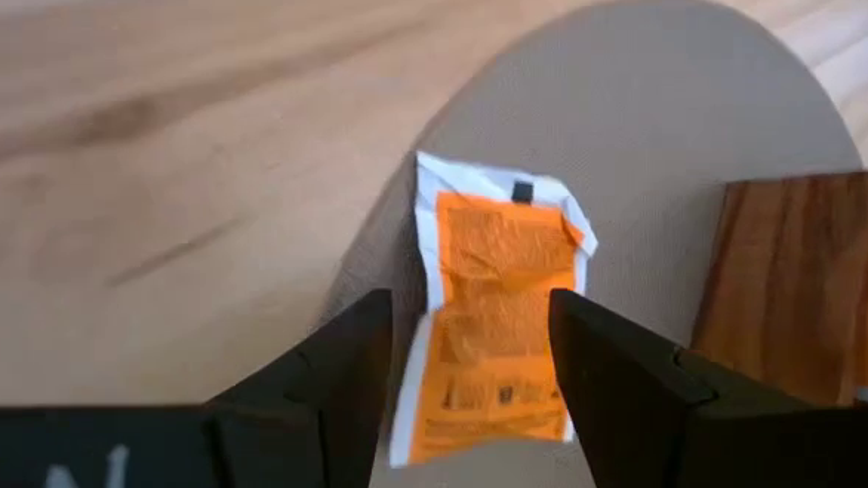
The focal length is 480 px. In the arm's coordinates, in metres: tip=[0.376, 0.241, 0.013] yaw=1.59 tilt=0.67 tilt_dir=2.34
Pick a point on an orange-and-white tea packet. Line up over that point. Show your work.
Orange-and-white tea packet: pixel (498, 303)
Spot straight below the gripper: (446, 310)
Gap right in the picture ≈ 0.016 m
Gap up in the picture ≈ 0.001 m
Picture right, in the arm's axes = (cos(yaw), sin(yaw)) = (cos(1.59), sin(1.59)) = (-0.019, 1.000)
Picture up, in the arm's axes = (-sin(yaw), cos(yaw)) = (-1.000, -0.019)
Move = gap right × picture right + gap up × picture up = 0.016 × (-0.019, 1.000) + 0.001 × (-1.000, -0.019) = (-0.001, 0.016) m
Goal = tip + move = (0.376, 0.241) + (-0.001, 0.016) = (0.375, 0.257) m
Length of the move = √((-0.001)² + 0.016²) = 0.016 m
Already lined up (within 0.02 m)? 0.016 < 0.02, so yes
